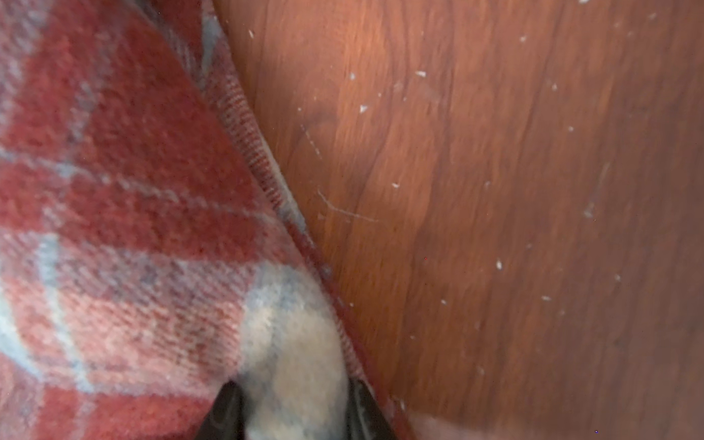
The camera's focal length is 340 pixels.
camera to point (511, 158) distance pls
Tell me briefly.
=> Estimated at 0.096 metres.
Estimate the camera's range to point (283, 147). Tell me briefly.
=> Somewhere near 0.105 metres.
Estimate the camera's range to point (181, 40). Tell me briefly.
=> Depth: 0.100 metres.
